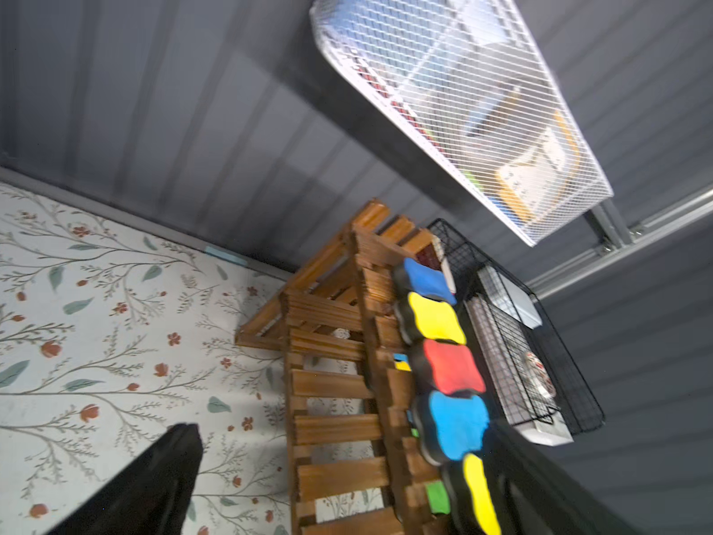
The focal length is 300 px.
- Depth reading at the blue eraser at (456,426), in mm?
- Its depth is about 200 mm.
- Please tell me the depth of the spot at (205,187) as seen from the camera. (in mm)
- 431 mm or so.
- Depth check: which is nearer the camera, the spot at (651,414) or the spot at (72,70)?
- That's the spot at (72,70).
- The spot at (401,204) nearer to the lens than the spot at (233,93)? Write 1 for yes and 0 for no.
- 0
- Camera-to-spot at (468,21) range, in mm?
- Around 260 mm.
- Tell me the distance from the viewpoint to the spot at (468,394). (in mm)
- About 226 mm from the camera.
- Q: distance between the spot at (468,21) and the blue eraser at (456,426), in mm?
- It's about 298 mm.
